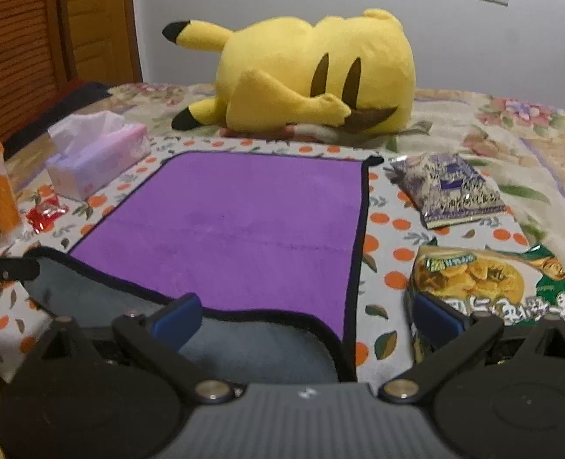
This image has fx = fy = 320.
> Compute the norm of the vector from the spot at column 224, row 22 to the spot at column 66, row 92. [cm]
~106.2 cm
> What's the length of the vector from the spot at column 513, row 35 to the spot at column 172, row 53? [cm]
They're about 189.8 cm apart.
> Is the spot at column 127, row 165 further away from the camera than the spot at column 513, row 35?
nope
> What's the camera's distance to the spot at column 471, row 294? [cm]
Somewhere near 18.7 cm.
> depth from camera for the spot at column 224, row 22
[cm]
147.3 cm, roughly.
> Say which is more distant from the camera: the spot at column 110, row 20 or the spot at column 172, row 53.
That would be the spot at column 172, row 53.
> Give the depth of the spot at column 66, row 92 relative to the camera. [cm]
76.0 cm from the camera.
